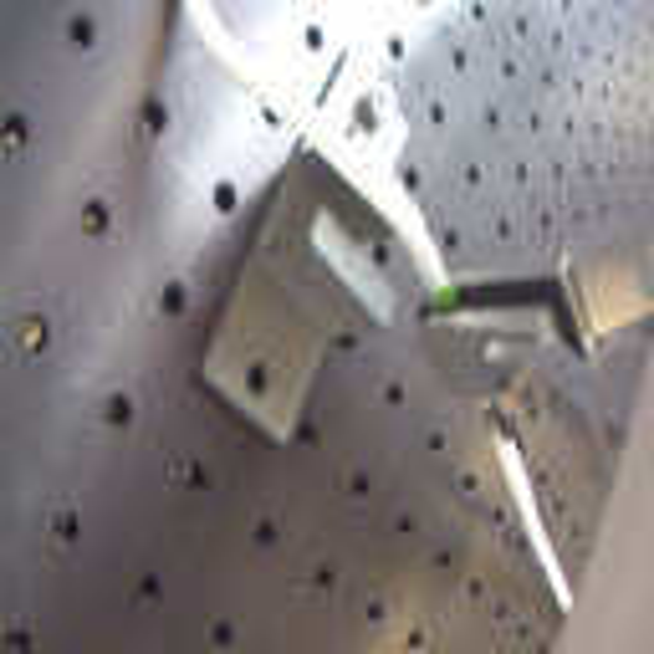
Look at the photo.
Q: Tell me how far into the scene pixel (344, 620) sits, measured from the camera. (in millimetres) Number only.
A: 164
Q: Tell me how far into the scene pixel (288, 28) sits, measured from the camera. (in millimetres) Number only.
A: 149
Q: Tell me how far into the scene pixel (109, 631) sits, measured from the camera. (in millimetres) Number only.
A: 119
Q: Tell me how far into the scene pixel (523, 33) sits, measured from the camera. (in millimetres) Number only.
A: 227
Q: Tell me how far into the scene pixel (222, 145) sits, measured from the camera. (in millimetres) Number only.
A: 137
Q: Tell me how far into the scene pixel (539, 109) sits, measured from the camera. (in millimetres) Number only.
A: 231
